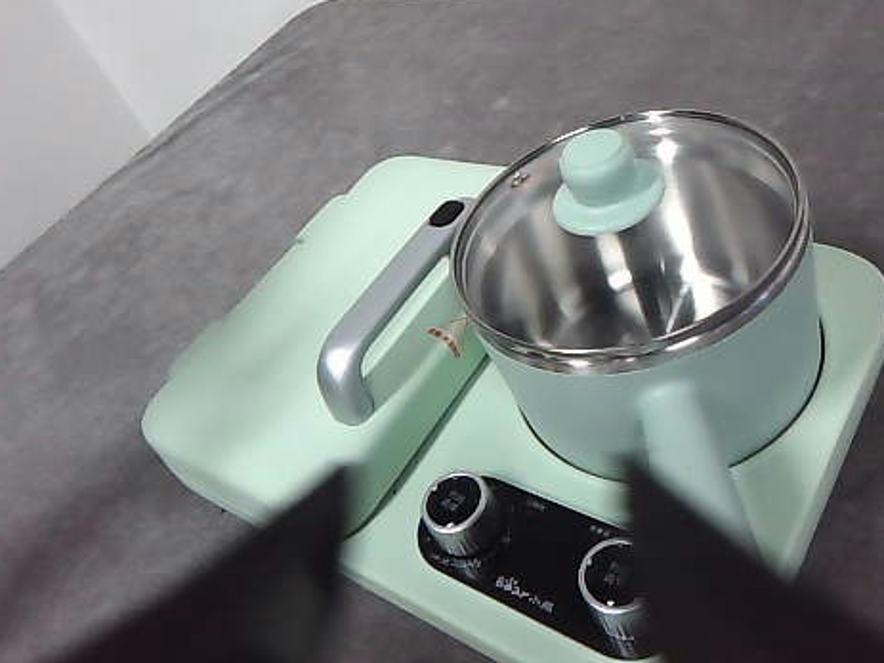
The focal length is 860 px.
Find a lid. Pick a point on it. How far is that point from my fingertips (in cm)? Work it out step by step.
Where the fingertips would meet: at (488, 487), depth ~ 12.3 cm
Lid: at (650, 230), depth ~ 36.2 cm
Ahead = object depth - fingertip depth = 36.2 - 12.3 = 23.9 cm
Right of the fingertips ~ 7.0 cm
Down from the fingertips ~ -5.1 cm
Straight-line distance = sqrt(ahead**2 + right**2 + down**2) = sqrt(23.9**2 + 7.0**2 + (-5.1)**2) = 25.4 cm
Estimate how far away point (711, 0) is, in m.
0.77
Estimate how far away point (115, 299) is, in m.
0.76
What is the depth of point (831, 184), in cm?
55.5
